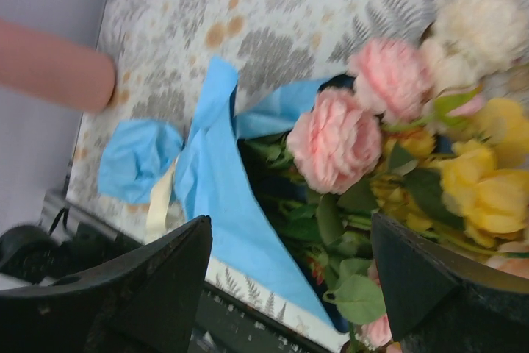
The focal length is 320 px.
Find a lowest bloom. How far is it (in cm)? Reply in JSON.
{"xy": [333, 137], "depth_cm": 22.9}
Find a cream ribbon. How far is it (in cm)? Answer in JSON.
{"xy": [162, 187], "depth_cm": 39.9}
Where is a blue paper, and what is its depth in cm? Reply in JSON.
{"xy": [145, 145], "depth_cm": 42.8}
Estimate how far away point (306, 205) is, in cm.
29.8
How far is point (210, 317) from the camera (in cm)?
41.3
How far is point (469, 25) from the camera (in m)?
0.225
